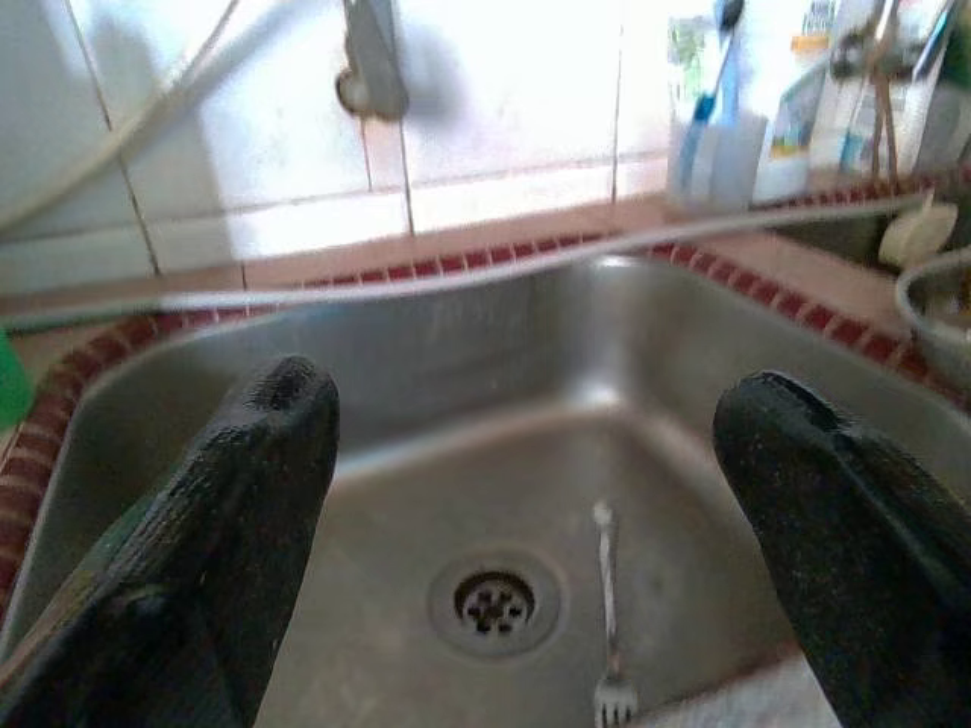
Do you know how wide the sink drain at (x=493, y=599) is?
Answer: 7.6 centimeters.
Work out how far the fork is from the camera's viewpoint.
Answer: 32.0 centimeters.
